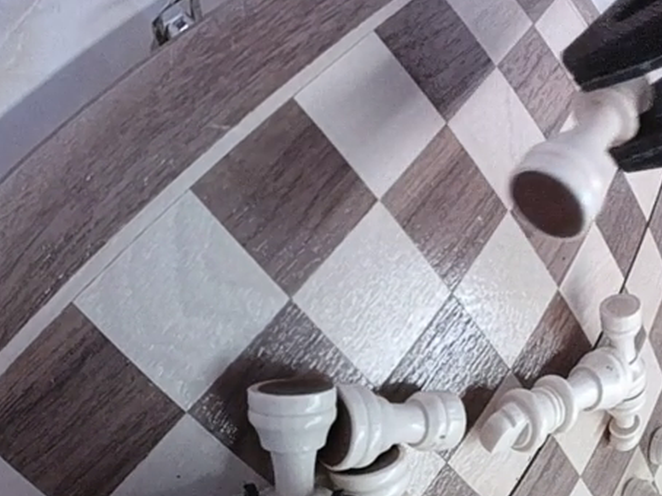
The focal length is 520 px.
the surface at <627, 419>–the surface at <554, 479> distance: 0.033m
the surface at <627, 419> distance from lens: 0.146m
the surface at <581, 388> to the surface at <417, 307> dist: 0.056m
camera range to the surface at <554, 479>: 0.140m
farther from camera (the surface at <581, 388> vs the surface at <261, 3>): The surface at <581, 388>
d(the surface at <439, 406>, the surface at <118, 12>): 0.120m
